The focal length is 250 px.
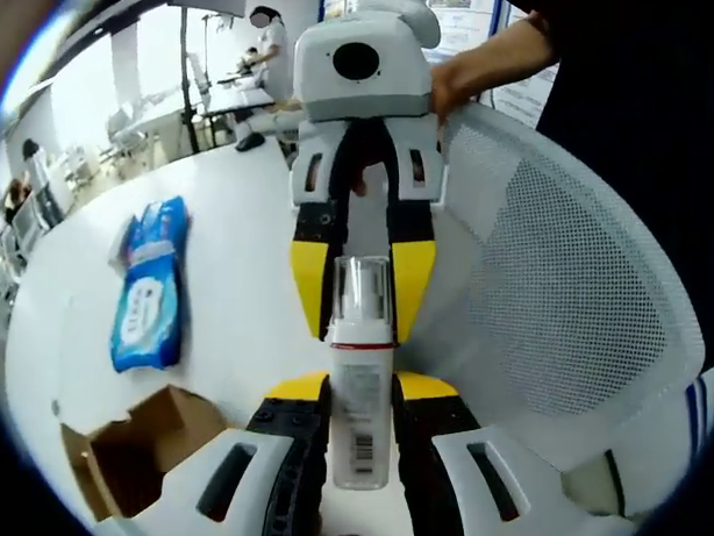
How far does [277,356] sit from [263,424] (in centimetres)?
21.1

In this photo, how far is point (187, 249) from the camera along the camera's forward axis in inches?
13.61

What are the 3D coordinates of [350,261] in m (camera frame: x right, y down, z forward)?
(-0.003, -0.003, 0.115)

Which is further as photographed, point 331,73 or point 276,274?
point 276,274

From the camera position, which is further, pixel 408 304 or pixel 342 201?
pixel 342 201

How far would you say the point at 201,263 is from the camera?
331 millimetres

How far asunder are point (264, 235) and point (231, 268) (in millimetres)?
79

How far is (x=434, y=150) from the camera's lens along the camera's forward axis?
119 mm

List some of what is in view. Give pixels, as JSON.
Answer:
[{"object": "blue wet wipes pack", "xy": [150, 286]}, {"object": "box", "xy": [140, 448]}]

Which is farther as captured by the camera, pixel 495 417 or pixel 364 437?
pixel 495 417

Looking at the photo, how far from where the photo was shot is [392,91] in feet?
0.342

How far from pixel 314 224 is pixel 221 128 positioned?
2491mm

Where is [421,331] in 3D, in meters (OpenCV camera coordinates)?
(0.081, 0.080, 0.295)

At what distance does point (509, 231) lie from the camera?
24.7 centimetres

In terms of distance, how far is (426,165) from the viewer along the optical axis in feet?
0.388

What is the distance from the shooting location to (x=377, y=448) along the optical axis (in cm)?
8.8

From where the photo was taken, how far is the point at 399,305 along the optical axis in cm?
10.8

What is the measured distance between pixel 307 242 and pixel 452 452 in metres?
0.108
